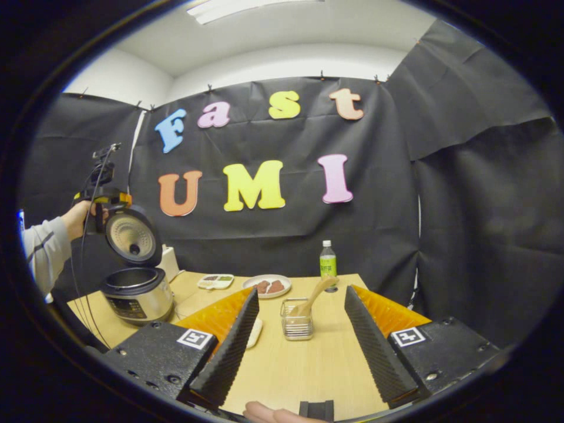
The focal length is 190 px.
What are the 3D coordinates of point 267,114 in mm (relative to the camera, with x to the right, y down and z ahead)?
(-109, -697, 1061)

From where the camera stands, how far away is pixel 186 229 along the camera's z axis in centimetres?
108.9

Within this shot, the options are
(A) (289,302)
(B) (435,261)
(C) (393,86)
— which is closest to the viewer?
(A) (289,302)

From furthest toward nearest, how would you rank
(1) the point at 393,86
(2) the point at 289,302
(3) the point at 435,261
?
1. (1) the point at 393,86
2. (3) the point at 435,261
3. (2) the point at 289,302

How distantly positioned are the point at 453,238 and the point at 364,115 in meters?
0.959

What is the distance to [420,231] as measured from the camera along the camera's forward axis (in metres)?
0.884

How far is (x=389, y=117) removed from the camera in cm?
92.6

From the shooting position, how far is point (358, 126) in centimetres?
98.5

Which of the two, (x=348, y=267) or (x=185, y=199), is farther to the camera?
(x=185, y=199)

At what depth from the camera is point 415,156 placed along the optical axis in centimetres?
84.3

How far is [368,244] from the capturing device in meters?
0.983

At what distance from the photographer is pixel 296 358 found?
30.6 centimetres

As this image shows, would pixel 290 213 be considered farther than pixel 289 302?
Yes

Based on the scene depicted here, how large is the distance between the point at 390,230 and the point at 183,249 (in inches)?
49.95

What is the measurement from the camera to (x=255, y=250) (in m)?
1.087

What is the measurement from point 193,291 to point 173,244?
1.643ft

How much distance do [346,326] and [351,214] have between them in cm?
72.0

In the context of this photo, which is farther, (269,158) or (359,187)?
(269,158)

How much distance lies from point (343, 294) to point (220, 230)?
802 mm

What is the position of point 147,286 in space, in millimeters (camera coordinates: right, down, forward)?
(-396, 237, 400)

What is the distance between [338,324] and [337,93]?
141.3 centimetres

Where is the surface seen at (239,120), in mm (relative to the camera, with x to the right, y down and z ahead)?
(-288, -665, 1078)

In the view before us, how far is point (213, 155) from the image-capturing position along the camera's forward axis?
1.116 m
